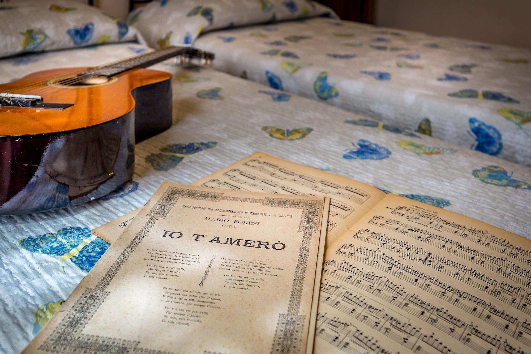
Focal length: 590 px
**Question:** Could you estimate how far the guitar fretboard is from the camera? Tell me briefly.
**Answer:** Depth: 1.57 meters.

